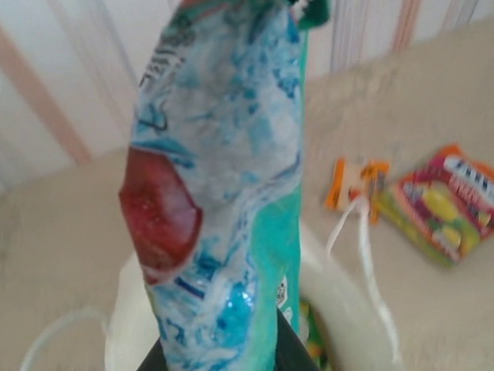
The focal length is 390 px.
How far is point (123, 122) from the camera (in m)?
0.658
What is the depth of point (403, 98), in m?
0.664
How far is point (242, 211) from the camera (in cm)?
5.9
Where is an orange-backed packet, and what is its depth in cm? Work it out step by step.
Location: (454, 201)
Opposite edges: (424, 162), (481, 241)
Apparent size = √((481 − 424)² + (241 − 162)²) = 97 px
Actual size ≈ 13.0 cm
Distance = focal length × actual size ÷ apparent size = 390 × 13.0 ÷ 97 = 52.3 cm
